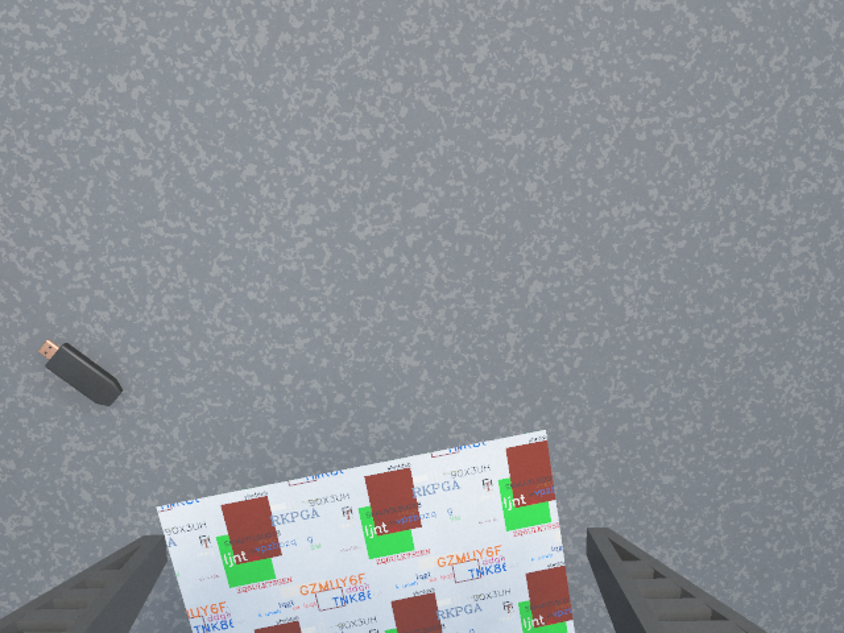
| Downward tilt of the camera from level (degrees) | 76 |
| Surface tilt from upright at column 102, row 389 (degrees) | 88 |
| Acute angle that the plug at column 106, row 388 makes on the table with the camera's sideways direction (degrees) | 42 |
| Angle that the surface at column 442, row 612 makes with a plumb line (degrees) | 90 |
